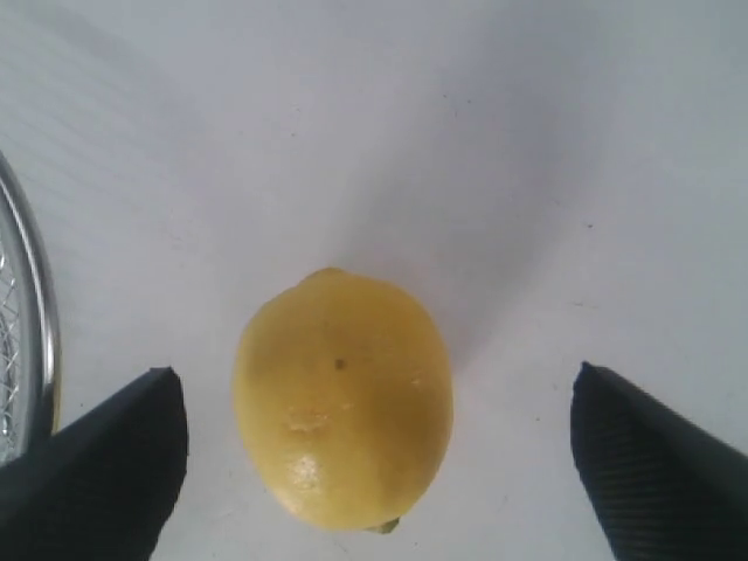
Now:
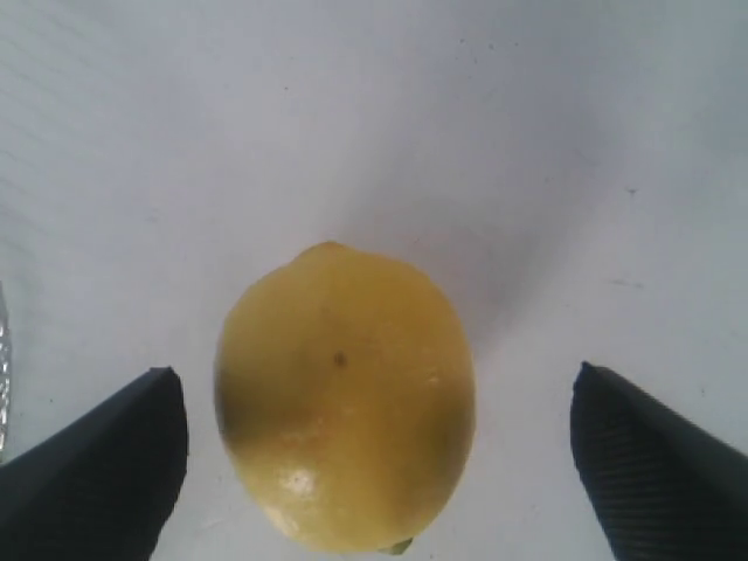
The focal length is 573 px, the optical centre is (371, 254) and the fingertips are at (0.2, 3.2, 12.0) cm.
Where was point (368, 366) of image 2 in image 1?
[363, 370]
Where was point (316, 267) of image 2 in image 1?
[319, 288]
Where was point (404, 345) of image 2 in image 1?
[393, 352]
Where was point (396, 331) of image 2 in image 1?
[386, 341]
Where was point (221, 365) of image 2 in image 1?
[237, 372]
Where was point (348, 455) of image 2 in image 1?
[346, 443]
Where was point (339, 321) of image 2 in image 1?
[338, 333]
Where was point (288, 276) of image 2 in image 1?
[295, 296]
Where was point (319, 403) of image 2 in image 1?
[322, 401]
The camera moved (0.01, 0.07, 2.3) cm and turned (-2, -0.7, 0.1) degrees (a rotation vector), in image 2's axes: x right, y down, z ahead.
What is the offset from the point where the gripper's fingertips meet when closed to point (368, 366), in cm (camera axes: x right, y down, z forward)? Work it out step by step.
In image 1: (363, 370)
Lens distortion: small
With the camera's turn undone = (363, 370) rotated by (2, 0.7, -0.1) degrees = (370, 349)
Disparity in y = 349 - 366 = -17 px
Pixels from centre = 349 - 254 = 95 px
Depth = (focal length * move down - pixels from centre * move ahead) / disparity = (573 * 0.07 - 95 * 2.3) / (-17) = (40.11 - 218.5) / (-17) = -178.39 / (-17) = 10.5 cm
Right of the camera = (x - centre x) * depth / focal length = (368 - 371) * 10.5 / 573 = -0.1 cm
Down from the camera = (y - centre y) * depth / focal length = (366 - 254) * 10.5 / 573 = 2.1 cm
Offset = (right, down, depth) - fingertips = (-0.1, 2.1, 10.5) - (0.2, 3.2, 12.0) = (-0.3, -1.1, -1.5) cm
Would the fingertips close on that exact spot? maybe
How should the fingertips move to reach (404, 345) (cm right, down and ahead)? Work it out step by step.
In image 1: (393, 352)
Lens distortion: small
With the camera's turn undone = (393, 352) rotated by (2, 0.7, -0.1) degrees = (400, 332)
Disparity in y = 332 - 345 = -13 px
Pixels from centre = 332 - 254 = 78 px
Depth = (focal length * move down - pixels from centre * move ahead) / disparity = (573 * 0.07 - 78 * 2.3) / (-13) = (40.11 - 179.4) / (-13) = -139.29 / (-13) = 10.7 cm
Right of the camera = (x - centre x) * depth / focal length = (404 - 371) * 10.7 / 573 = 0.6 cm
Down from the camera = (y - centre y) * depth / focal length = (345 - 254) * 10.7 / 573 = 1.7 cm
Offset = (right, down, depth) - fingertips = (0.6, 1.7, 10.7) - (0.2, 3.2, 12.0) = (0.4, -1.5, -1.3) cm
Would the fingertips close on that exact spot? no
